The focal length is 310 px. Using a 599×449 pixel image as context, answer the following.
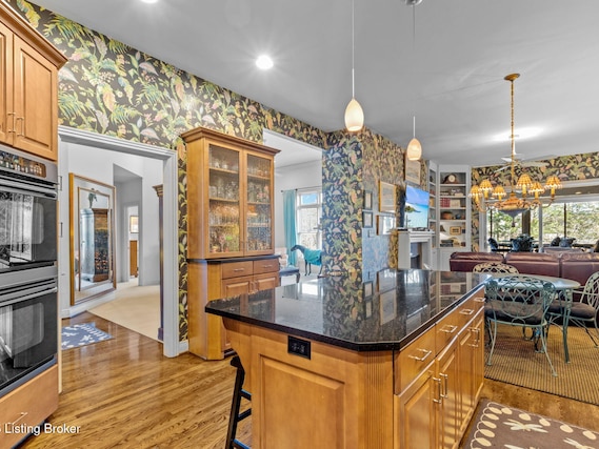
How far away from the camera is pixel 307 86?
3.60m

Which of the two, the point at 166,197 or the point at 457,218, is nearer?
the point at 166,197

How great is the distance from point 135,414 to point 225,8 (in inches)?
116

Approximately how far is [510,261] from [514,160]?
141 centimetres

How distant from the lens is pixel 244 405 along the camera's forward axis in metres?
2.23

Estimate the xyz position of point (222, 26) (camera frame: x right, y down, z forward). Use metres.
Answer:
(-0.62, -1.60, 2.54)

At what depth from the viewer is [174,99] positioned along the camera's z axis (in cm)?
315

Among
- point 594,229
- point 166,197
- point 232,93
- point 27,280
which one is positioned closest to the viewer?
point 27,280

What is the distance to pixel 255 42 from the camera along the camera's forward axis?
2.75m

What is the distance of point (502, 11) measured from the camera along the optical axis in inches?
93.9

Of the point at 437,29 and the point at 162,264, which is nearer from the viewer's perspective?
the point at 437,29

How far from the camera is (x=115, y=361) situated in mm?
2968

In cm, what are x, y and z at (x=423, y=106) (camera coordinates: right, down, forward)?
(170, -162, 432)

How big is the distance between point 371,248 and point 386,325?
4.11 m

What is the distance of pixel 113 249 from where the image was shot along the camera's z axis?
6182 mm

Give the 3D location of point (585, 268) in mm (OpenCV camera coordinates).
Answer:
(3632, 562, 3996)

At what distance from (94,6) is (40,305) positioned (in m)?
2.12

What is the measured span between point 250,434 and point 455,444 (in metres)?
1.14

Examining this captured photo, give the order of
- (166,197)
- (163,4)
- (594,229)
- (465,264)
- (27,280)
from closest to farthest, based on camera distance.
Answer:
(27,280), (163,4), (166,197), (465,264), (594,229)

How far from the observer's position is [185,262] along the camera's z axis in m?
3.19

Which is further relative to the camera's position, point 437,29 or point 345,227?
point 345,227

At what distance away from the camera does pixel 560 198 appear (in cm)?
753

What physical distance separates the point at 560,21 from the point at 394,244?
4020mm
